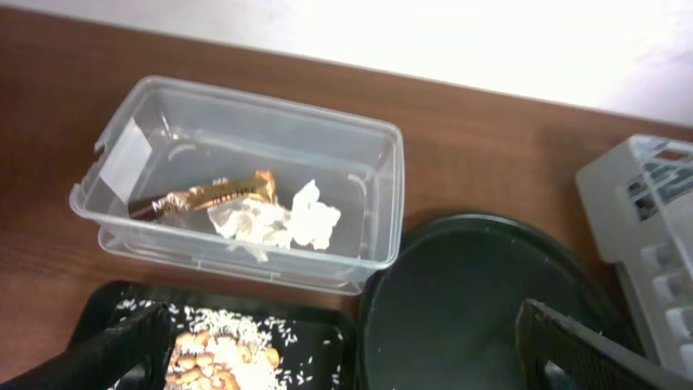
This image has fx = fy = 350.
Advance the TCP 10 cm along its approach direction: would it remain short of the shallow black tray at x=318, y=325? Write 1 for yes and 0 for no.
1
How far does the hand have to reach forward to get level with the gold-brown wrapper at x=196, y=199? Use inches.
I'd say 11.7 in.
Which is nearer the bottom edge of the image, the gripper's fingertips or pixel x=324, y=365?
Pixel x=324, y=365 is closer to the bottom edge than the gripper's fingertips.
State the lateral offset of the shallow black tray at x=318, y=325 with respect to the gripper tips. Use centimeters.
Estimate: 3.2 cm to the left.
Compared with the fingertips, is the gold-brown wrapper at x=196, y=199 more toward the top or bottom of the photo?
The gold-brown wrapper at x=196, y=199 is nearer the top of the photo than the fingertips.
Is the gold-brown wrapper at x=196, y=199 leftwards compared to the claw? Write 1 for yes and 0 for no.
1
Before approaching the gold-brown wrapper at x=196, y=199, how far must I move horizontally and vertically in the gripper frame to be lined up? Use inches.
Shift 7.0 in to the left and 4.5 in down.
